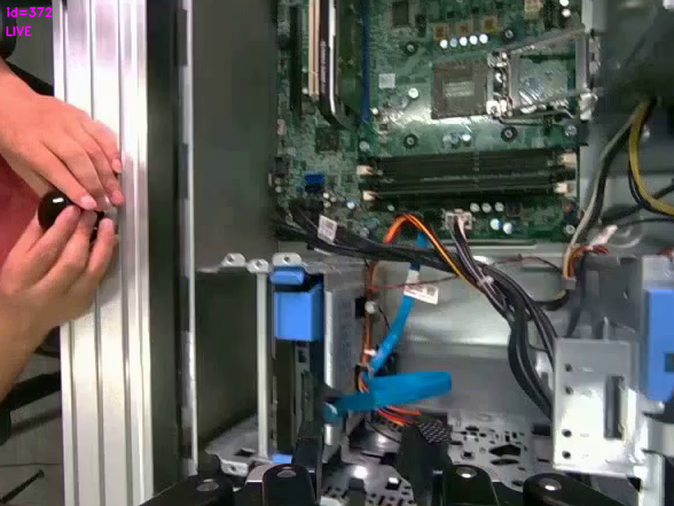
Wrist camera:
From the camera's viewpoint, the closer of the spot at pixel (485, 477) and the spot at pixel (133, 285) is the spot at pixel (485, 477).
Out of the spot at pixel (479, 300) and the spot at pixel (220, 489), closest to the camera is the spot at pixel (220, 489).
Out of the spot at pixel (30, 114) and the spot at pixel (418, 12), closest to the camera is the spot at pixel (418, 12).
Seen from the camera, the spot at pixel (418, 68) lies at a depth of 37 centimeters.
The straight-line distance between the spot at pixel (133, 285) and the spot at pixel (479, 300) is 34 centimeters.
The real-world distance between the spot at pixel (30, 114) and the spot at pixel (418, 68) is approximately 37 centimeters.
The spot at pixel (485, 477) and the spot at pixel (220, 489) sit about 6 centimeters from each other.
